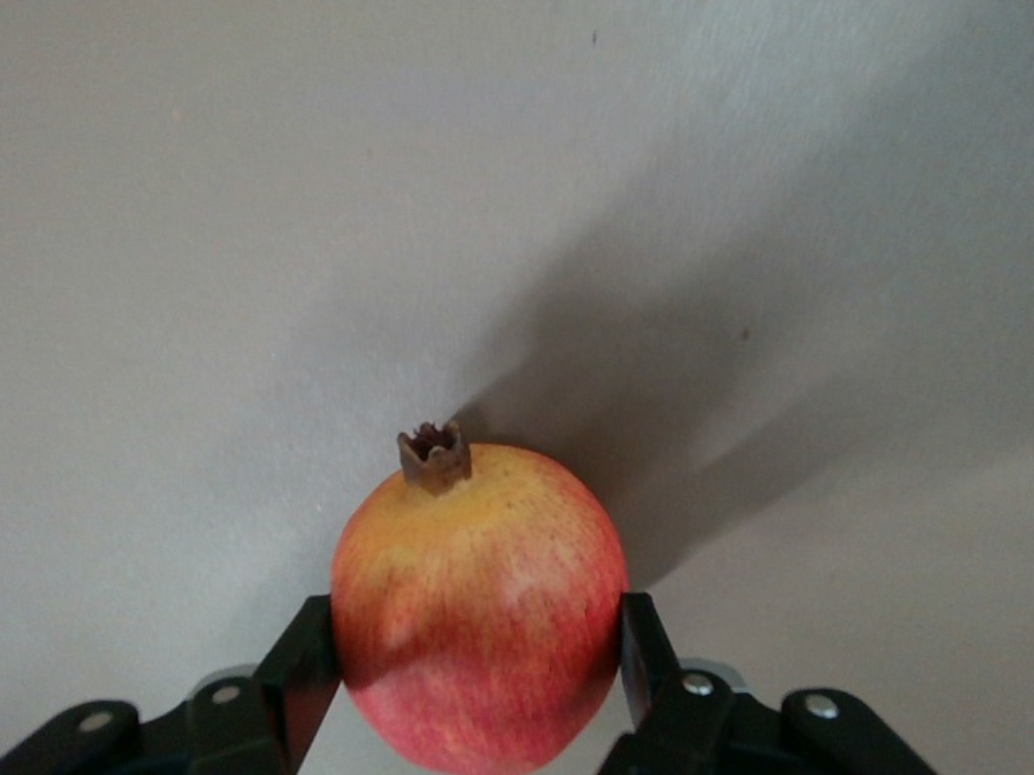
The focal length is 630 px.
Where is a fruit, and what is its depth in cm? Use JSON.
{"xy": [479, 577], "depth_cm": 12.8}
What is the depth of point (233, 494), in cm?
20.7
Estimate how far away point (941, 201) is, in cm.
14.4
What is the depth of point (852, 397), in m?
0.161
